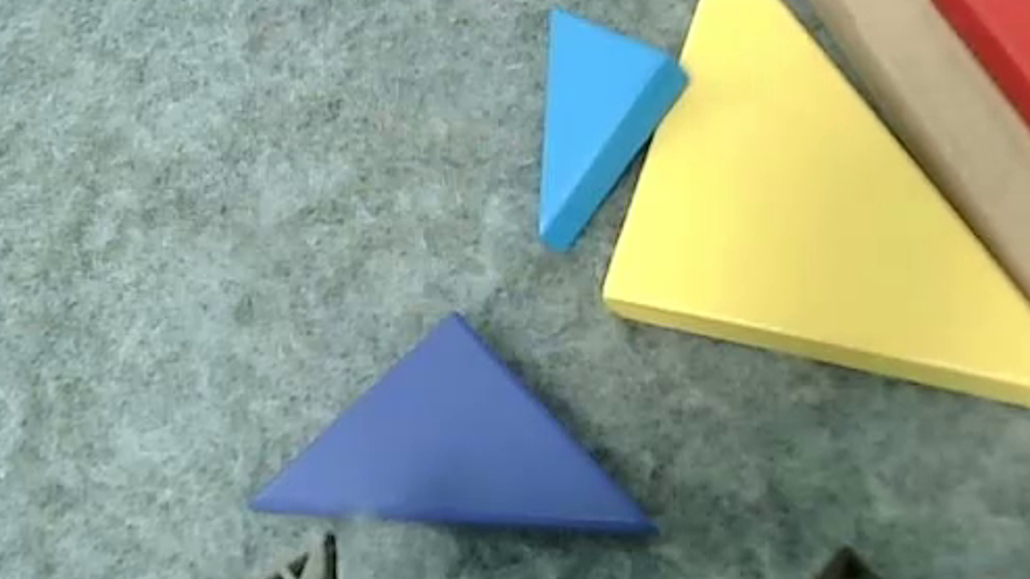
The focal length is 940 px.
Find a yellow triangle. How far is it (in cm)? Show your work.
Position in the image: (785, 230)
Edge pixels: (713, 334), (917, 166)
Apparent span = √((917 − 713)² + (334 − 166)²) = 264 px
Actual span ≈ 3.9 cm
Depth = focal length × actual span / apparent span = 940 × 3.9 / 264 = 13.9 cm
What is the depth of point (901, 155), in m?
0.144
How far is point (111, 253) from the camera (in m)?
0.194
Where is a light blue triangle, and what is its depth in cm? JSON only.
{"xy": [614, 84], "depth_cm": 15.7}
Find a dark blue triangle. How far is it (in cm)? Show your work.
Position in the image: (447, 444)
Edge pixels: (452, 523), (465, 324)
Apparent span = √((465 − 452)² + (523 − 324)²) = 199 px
Actual span ≈ 3.2 cm
Depth = focal length × actual span / apparent span = 940 × 3.2 / 199 = 15.1 cm
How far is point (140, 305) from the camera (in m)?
0.188
